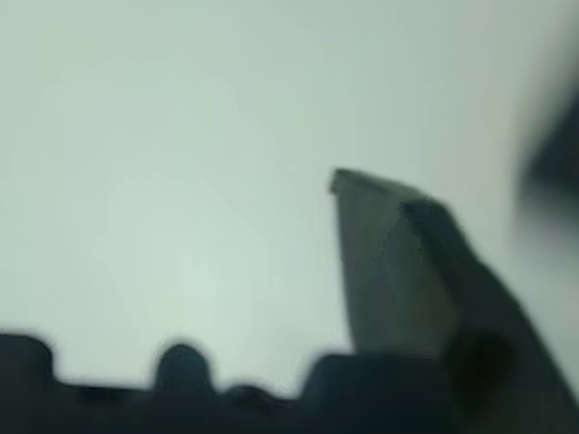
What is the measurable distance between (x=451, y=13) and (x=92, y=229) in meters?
0.16

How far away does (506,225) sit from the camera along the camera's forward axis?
0.641ft

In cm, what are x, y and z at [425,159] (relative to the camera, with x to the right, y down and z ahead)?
(4.2, -1.8, 21.2)

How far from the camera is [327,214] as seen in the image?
0.673 ft

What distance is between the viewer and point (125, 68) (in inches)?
10.20

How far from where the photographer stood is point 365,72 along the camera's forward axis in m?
0.24

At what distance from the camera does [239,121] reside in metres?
0.23

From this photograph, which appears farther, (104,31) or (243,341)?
(104,31)

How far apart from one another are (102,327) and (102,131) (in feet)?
0.30

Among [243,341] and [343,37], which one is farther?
[343,37]

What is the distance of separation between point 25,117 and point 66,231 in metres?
0.07

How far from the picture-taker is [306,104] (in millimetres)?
234

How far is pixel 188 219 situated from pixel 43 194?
6.3cm

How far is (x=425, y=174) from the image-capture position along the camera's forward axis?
0.688 feet

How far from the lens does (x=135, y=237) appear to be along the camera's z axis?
0.21 m

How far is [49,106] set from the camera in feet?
0.83

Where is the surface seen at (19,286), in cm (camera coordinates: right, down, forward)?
(-9.5, 2.5, 20.0)

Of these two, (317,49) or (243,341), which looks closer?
(243,341)

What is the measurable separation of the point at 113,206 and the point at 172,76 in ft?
0.22

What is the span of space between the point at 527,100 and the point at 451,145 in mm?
29

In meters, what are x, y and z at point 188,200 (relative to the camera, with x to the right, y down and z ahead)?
(-0.035, -0.006, 0.214)
